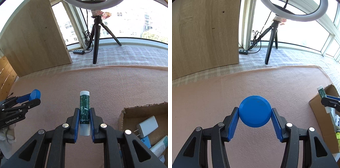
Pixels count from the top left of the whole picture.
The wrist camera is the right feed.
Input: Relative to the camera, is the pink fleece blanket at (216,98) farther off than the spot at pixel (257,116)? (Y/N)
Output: Y
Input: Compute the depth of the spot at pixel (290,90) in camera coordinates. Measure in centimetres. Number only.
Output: 23.7
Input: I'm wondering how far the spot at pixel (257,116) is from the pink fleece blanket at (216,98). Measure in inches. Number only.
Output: 5.2
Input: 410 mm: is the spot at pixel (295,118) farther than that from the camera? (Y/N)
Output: N
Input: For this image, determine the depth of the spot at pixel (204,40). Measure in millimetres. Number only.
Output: 195
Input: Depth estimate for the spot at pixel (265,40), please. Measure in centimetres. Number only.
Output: 42.2
